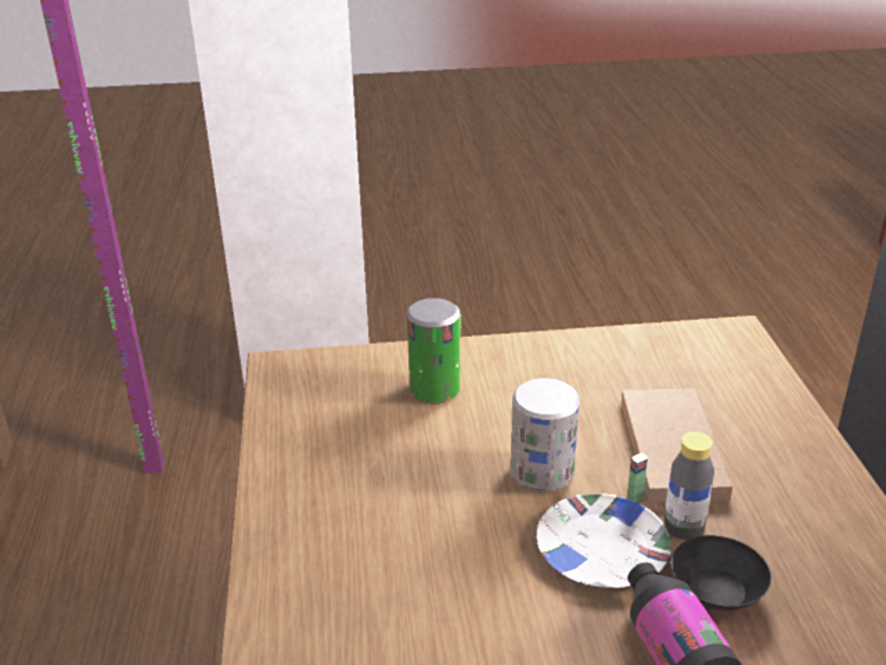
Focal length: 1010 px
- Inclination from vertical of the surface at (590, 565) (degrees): 89
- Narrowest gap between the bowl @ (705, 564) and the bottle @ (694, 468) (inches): 1
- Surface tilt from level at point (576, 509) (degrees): 23
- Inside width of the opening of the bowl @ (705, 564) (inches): 4
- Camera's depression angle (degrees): 32
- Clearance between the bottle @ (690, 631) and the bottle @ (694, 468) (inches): 3
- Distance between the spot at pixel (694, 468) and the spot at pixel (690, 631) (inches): 8
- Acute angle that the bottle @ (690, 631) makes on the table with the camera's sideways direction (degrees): 73
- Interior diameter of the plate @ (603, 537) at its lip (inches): 5
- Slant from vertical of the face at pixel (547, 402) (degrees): 90
